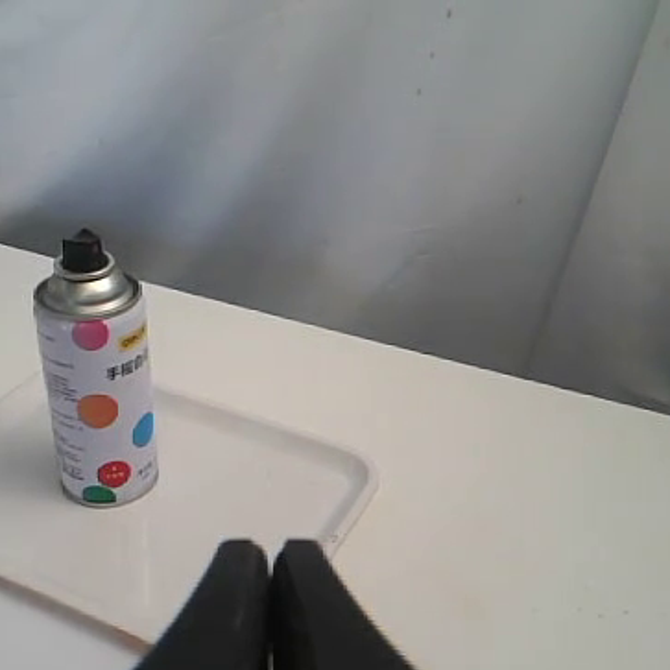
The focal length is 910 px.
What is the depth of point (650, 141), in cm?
73.3
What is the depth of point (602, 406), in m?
0.658
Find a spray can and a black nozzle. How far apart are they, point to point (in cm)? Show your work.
Spray can: pixel (87, 309), depth ≈ 46.0 cm
Black nozzle: pixel (83, 257), depth ≈ 46.5 cm
Difference across the image ≈ 2.7 cm
Depth difference = 46.5 - 46.0 = 0.5 cm
Straight-line distance = √(difference across the image² + depth difference²) = √(2.7² + 0.5²) = 2.7 cm
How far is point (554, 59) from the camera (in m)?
0.739
